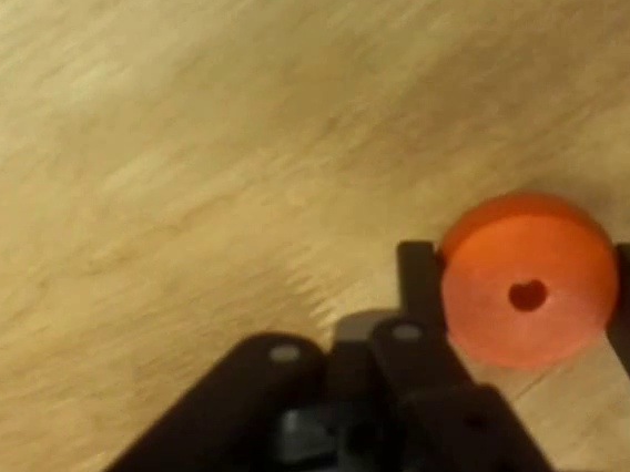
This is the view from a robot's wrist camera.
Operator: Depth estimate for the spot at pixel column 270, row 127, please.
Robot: 18.1 cm.
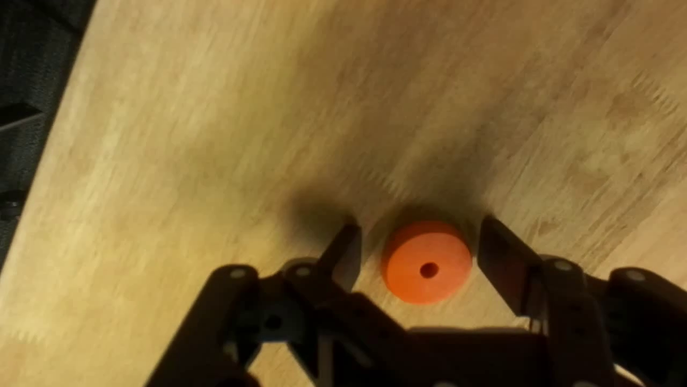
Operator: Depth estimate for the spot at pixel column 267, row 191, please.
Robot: 14.9 cm.
